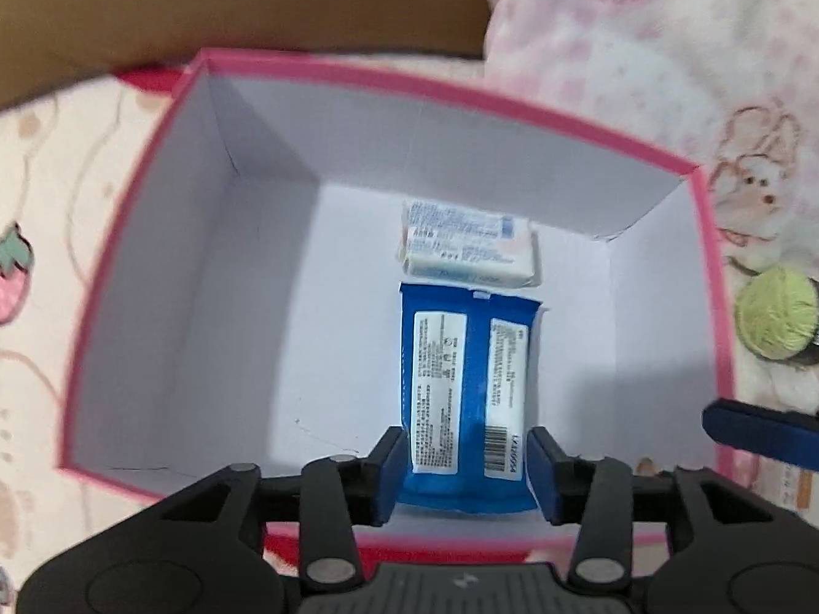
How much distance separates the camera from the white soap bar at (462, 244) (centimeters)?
27.4 cm
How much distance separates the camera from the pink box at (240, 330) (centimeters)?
24.7 cm
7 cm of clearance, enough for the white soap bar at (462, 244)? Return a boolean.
true
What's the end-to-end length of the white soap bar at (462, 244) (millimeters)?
82 mm
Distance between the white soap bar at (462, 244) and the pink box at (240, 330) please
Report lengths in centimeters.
14.2 cm
